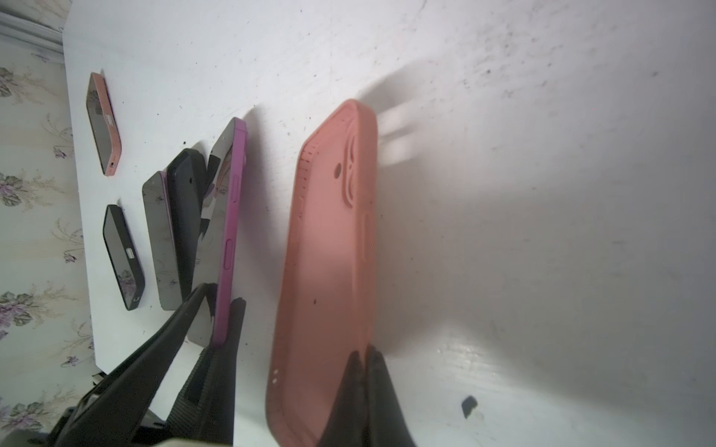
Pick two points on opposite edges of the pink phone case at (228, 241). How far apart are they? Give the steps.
True size ≈ 14.5 cm
Opposite edges: (218, 345), (241, 120)
Apparent size = √((241 − 218)² + (345 − 120)²) = 226 px
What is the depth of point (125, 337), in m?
0.421
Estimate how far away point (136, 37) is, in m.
0.320
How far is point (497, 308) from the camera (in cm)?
10.9
